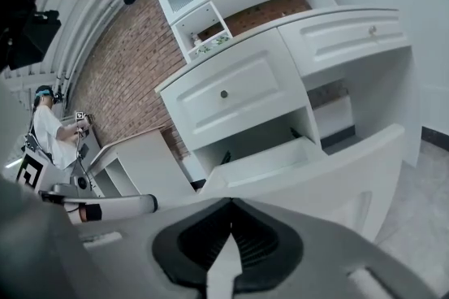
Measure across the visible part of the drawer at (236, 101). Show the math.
Physical span ≈ 21.0 cm
Endpoints: (217, 55), (248, 128)
Span in pixels = √((248 − 217)² + (128 − 55)²) = 79 px
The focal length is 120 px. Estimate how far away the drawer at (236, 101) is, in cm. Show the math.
Distance from the camera = focal length × physical span / span in pixels = 120 × 21.0 / 79 = 31.9 cm
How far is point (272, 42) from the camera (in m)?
0.253
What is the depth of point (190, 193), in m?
1.108
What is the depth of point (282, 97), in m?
0.287
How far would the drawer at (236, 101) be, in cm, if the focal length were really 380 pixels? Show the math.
Distance from the camera = focal length × physical span / span in pixels = 380 × 21.0 / 79 = 101.0 cm
